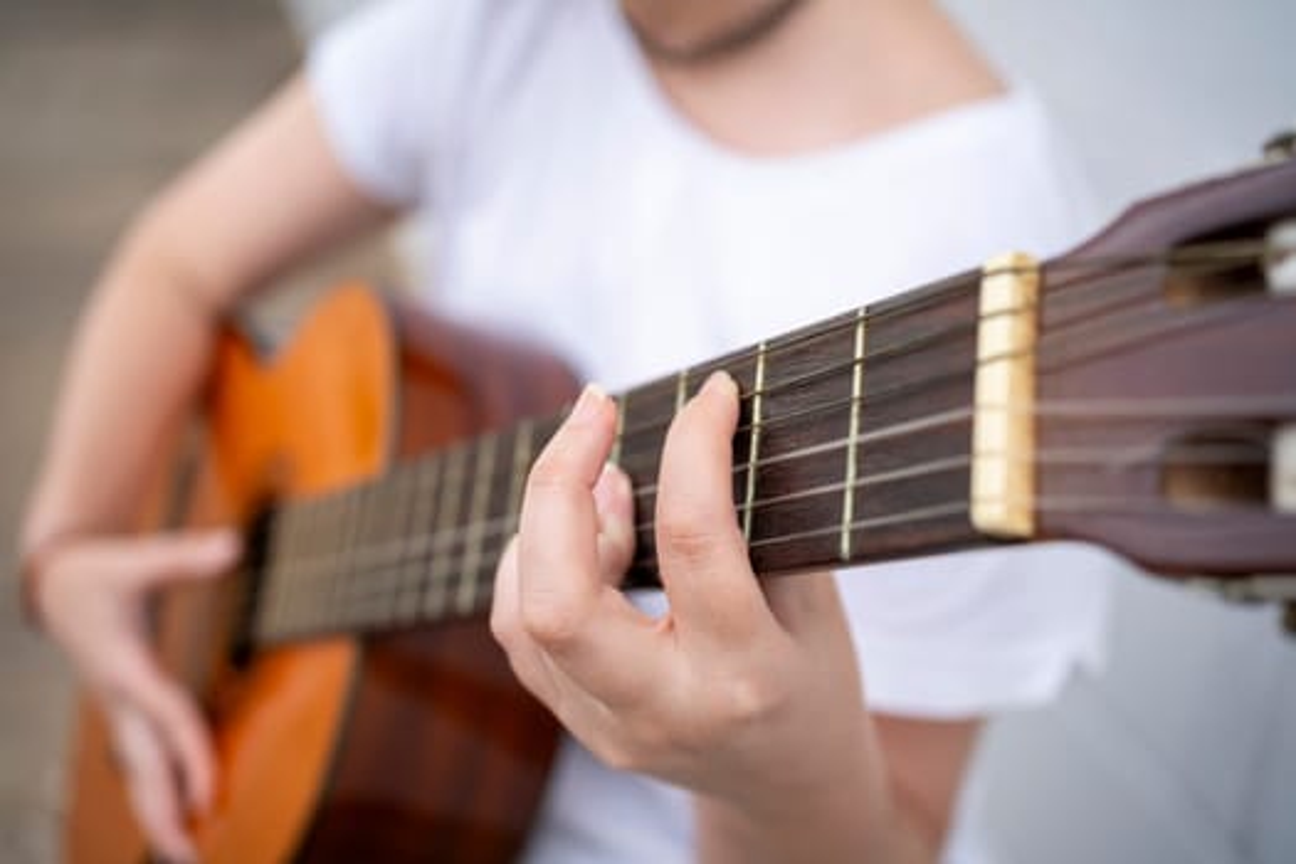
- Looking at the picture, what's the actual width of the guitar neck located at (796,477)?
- 5.4 centimetres.
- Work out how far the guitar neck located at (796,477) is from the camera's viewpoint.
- 53.0 centimetres.
